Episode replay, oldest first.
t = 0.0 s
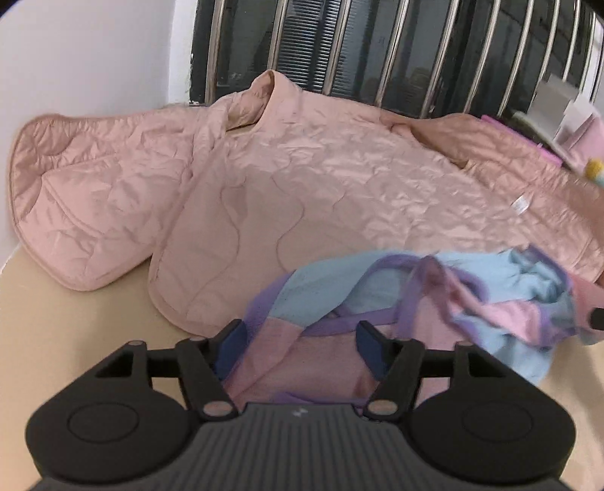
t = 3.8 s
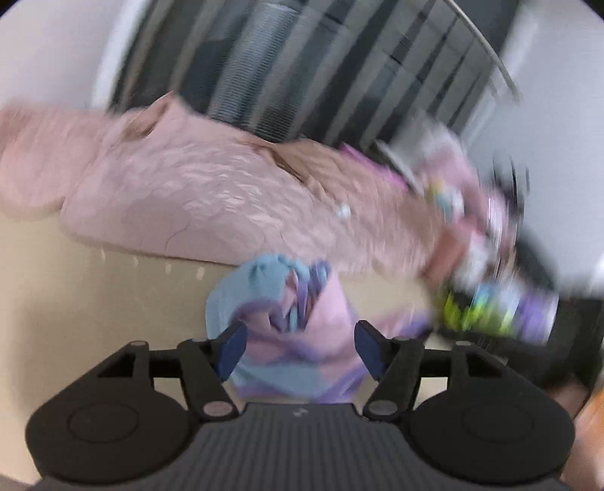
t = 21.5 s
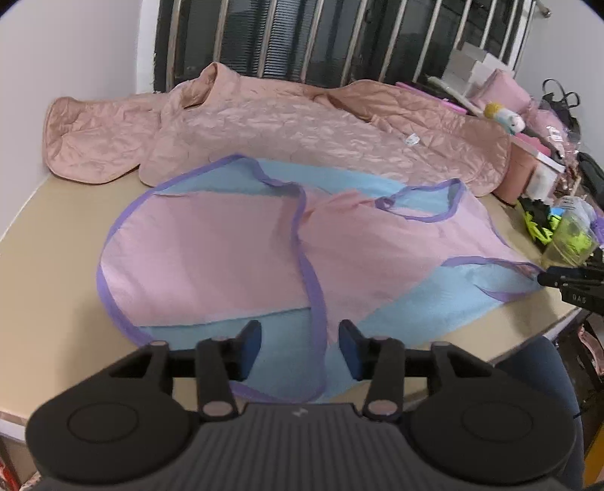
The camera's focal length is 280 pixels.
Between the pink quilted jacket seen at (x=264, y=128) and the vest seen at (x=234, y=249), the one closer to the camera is the vest.
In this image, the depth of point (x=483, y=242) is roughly 35.7 centimeters.
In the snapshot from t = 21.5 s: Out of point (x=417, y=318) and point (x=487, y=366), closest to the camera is point (x=487, y=366).
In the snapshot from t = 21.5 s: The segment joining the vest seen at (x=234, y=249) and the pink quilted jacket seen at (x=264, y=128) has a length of 33.2 centimeters.
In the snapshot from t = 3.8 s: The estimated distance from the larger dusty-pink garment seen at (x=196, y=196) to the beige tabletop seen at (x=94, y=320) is 28.6 centimeters.
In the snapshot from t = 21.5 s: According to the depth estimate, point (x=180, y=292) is 20.3 centimeters from the camera.
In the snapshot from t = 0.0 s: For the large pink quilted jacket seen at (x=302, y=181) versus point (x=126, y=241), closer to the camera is point (x=126, y=241).
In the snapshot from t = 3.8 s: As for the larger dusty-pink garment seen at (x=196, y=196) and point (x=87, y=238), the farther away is the larger dusty-pink garment seen at (x=196, y=196).
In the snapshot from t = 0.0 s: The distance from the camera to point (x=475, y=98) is 58.9 centimeters.
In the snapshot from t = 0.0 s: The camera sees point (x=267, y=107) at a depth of 46.9 centimeters.
